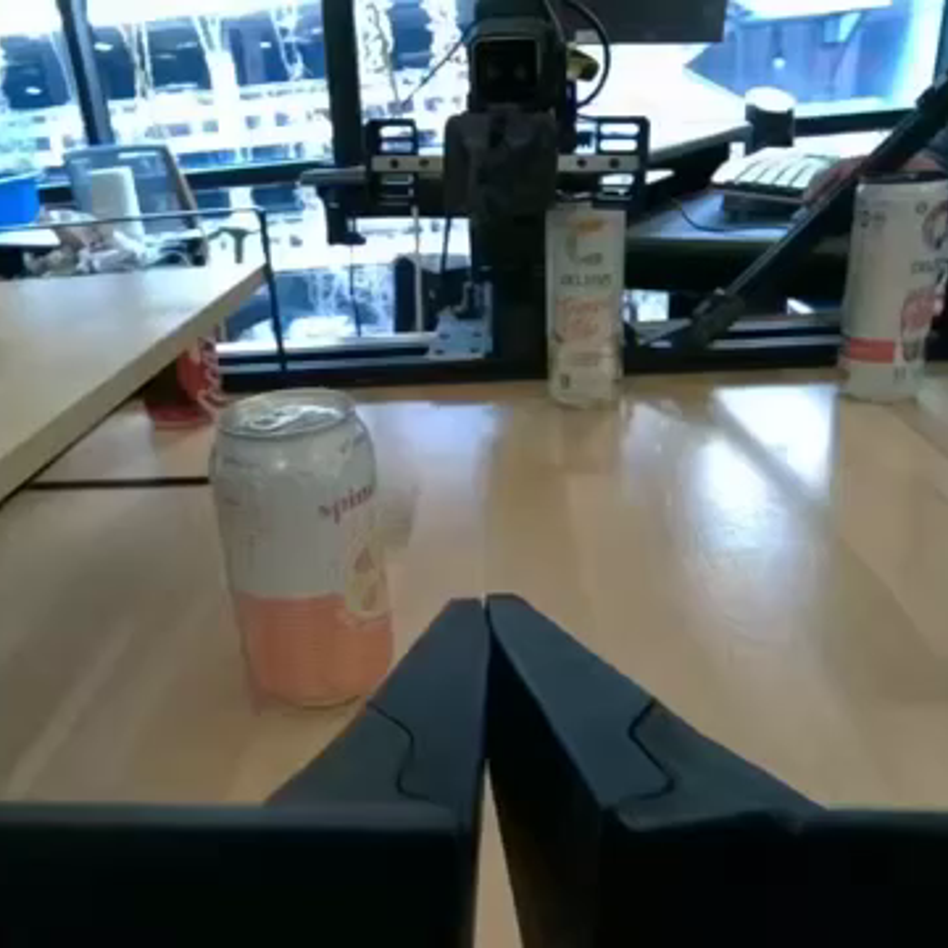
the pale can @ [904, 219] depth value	56.6 cm
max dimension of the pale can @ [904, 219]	15.8 cm
